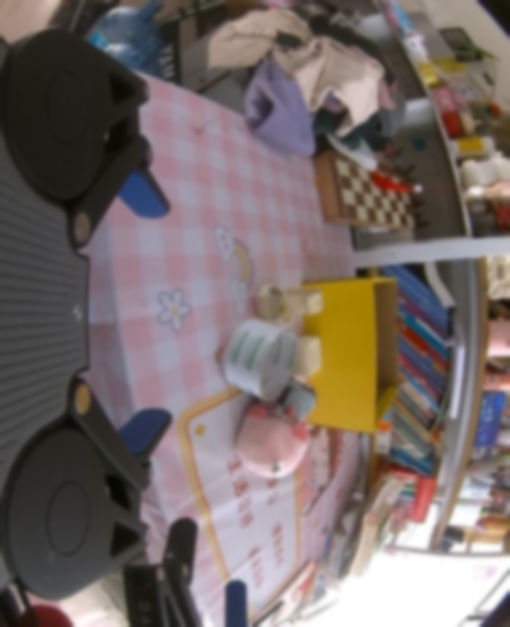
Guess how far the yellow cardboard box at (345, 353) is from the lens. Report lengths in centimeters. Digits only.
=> 41
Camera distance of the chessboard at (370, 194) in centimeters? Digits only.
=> 54
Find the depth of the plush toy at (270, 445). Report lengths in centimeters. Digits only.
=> 29
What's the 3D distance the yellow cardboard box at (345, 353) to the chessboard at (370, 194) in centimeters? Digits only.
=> 35
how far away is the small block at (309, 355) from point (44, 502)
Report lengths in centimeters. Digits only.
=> 40
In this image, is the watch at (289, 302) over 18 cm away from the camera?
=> yes
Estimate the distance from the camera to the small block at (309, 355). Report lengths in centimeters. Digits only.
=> 41
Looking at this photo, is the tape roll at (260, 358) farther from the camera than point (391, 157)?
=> no
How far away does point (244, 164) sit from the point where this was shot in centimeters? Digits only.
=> 36
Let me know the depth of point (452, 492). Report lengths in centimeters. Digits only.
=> 54
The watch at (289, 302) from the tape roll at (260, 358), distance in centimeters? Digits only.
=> 8
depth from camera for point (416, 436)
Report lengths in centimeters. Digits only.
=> 68
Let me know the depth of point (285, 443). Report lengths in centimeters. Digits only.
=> 29
